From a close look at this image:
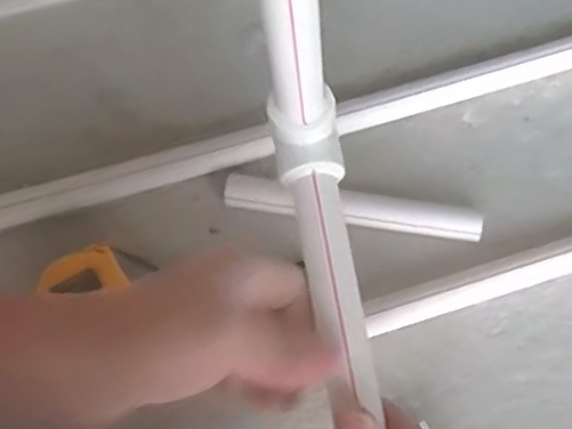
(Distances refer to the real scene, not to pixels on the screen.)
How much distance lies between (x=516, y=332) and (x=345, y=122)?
0.208 m

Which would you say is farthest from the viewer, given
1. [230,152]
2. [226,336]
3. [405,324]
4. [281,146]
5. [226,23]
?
[226,23]

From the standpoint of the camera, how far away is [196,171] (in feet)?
1.956

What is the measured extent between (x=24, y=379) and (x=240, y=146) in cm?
29.1

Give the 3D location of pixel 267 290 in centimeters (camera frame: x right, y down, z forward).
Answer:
(-0.9, 3.7, 37.1)

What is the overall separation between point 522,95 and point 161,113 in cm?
30.0

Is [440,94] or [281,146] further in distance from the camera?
[440,94]

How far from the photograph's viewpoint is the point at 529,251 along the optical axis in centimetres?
54.8

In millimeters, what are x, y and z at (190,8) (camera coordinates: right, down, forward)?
(-83, -179, 661)

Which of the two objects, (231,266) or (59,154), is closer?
(231,266)

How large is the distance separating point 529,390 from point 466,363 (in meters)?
0.050

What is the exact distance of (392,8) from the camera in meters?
0.647

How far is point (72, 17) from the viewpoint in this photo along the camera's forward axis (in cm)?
66.4

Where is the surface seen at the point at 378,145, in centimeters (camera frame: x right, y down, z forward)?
(7.4, -5.5, 59.6)

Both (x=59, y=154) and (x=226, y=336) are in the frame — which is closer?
(x=226, y=336)

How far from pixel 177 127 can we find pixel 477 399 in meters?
0.320

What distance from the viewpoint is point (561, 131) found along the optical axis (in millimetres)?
592

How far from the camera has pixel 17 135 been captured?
632 millimetres

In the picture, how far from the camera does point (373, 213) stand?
0.563m

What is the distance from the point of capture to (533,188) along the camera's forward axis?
22.49 inches

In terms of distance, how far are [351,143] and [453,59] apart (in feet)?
0.412

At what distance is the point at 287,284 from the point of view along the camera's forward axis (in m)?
0.382

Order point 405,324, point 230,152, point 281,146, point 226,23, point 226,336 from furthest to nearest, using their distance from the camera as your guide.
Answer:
1. point 226,23
2. point 230,152
3. point 405,324
4. point 281,146
5. point 226,336
